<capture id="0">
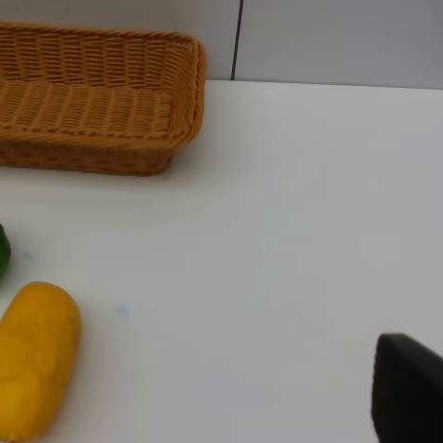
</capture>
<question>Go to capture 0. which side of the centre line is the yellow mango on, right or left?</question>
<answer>Left.</answer>
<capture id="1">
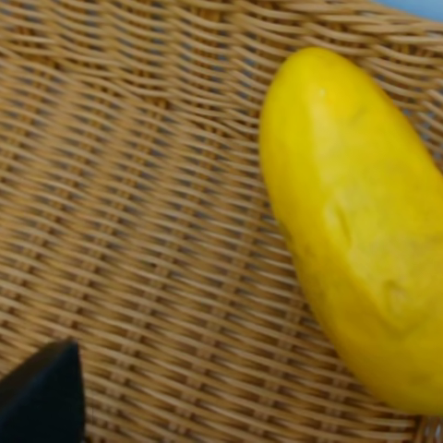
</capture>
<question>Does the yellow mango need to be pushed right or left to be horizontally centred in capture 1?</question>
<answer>Left.</answer>
